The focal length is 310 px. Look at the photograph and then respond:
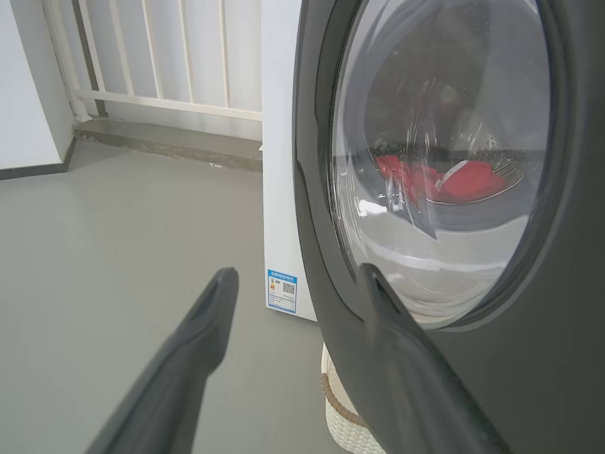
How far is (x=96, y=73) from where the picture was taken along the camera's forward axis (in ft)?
4.127

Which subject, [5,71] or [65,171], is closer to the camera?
[5,71]

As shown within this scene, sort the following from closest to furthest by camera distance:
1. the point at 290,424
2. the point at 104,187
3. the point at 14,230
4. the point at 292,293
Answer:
the point at 290,424 → the point at 292,293 → the point at 14,230 → the point at 104,187

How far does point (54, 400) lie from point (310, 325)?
0.464 m

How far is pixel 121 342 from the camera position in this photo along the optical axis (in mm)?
607

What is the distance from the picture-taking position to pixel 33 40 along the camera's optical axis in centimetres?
104.9

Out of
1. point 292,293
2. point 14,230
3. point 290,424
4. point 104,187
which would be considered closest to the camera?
point 290,424

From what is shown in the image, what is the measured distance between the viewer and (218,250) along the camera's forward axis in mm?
862

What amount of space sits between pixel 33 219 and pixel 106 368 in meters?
0.681

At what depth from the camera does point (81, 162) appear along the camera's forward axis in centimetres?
133.9

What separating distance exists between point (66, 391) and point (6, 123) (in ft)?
3.552

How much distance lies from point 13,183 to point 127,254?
0.737 metres

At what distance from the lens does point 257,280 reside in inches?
30.57

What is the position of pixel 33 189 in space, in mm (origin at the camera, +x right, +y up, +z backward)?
(-985, 137, -1107)

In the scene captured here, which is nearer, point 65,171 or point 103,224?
point 103,224

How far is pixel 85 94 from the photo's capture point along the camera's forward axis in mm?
1295

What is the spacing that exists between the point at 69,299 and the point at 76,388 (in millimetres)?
244

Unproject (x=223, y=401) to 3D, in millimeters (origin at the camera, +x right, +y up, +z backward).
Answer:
(-133, -293, -522)

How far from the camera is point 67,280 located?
736mm

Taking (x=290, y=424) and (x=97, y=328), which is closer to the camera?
(x=290, y=424)

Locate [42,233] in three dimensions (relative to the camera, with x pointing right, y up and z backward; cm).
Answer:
(-75.6, -2.0, -88.7)

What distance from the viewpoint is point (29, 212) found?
0.976 m

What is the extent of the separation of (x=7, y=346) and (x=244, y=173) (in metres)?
0.904
